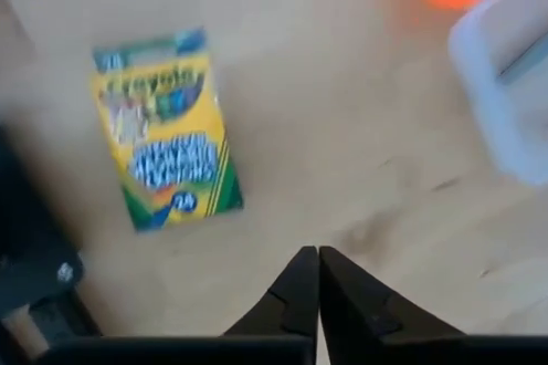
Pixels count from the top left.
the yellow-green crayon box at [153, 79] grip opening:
6.7cm
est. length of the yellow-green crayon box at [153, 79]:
11.6cm
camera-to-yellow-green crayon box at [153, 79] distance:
20.3cm
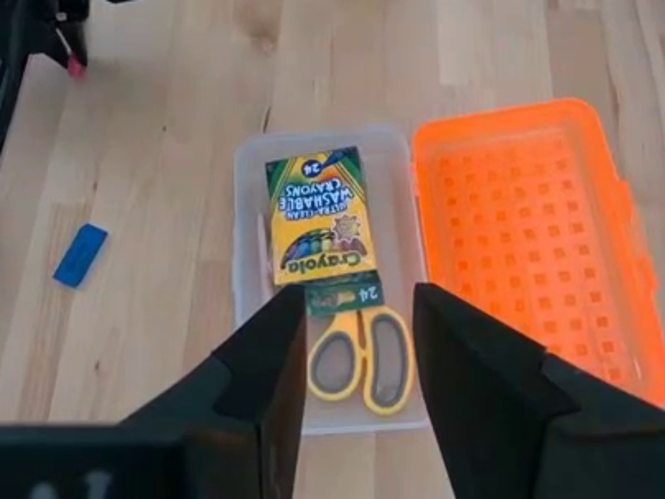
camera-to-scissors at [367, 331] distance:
37.5cm
